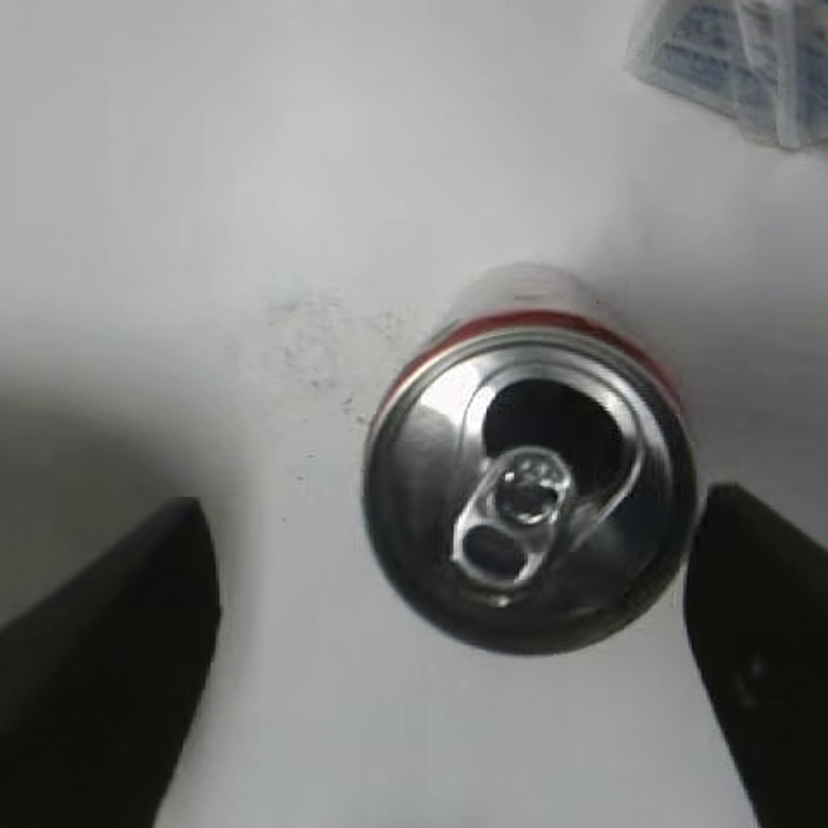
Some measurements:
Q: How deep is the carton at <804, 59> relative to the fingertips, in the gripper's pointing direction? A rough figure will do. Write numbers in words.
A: Four inches
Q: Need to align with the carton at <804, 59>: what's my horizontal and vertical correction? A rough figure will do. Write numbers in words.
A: Right three inches, up two inches
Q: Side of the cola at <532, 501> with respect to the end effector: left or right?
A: Right
